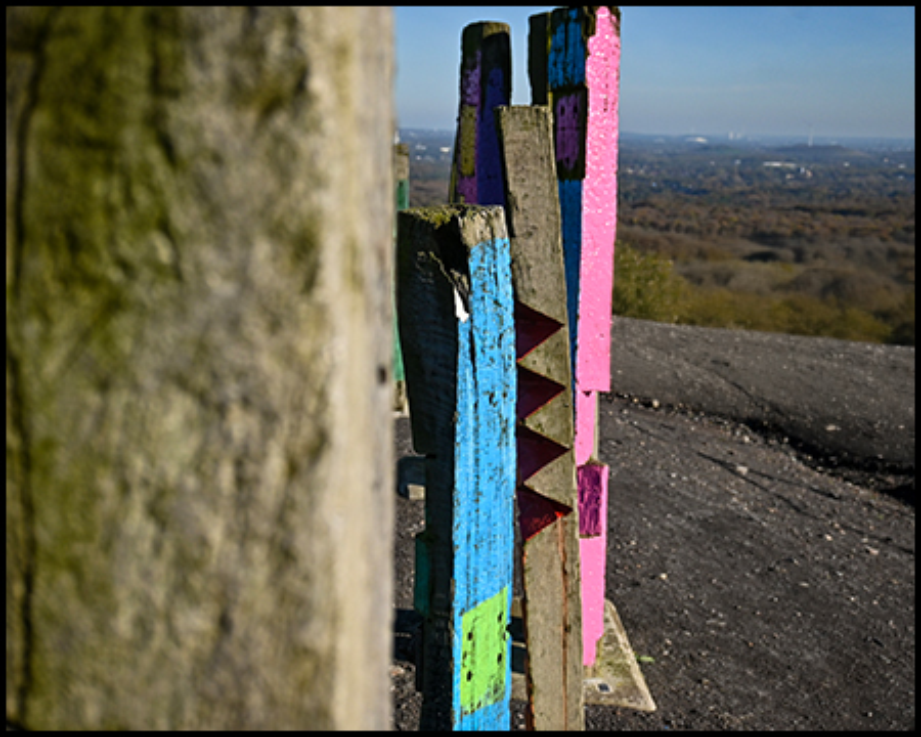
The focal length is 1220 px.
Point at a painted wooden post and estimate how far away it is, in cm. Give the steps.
Position in the image: (463, 455)
Edge pixels: (455, 205), (471, 725)
Span in the image = √((471 − 455)² + (725 − 205)²) = 520 px
Physical span ≈ 170.0 cm
Depth = focal length × physical span / span in the image = 1220 × 170.0 / 520 = 398.8 cm
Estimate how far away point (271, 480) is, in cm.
229.0
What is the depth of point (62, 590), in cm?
227.5
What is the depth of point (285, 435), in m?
2.289
